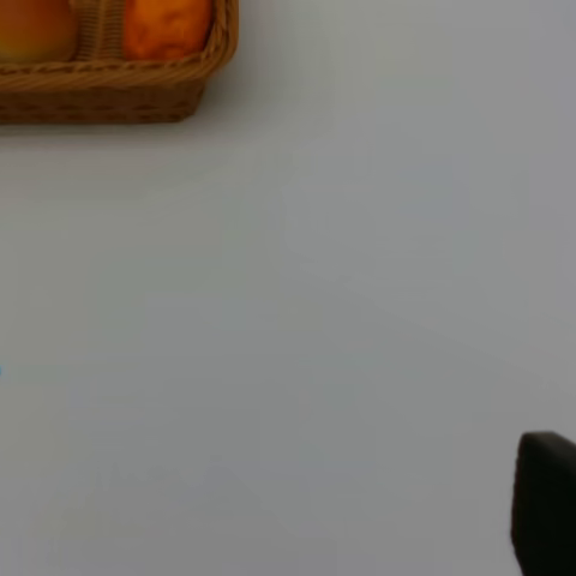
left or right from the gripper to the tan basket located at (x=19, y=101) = Left
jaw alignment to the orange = Left 3.7 cm and up 5.4 cm
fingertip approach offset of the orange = 37.3 cm
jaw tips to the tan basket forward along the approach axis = 36.9 cm
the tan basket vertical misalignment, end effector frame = Up 1.1 cm
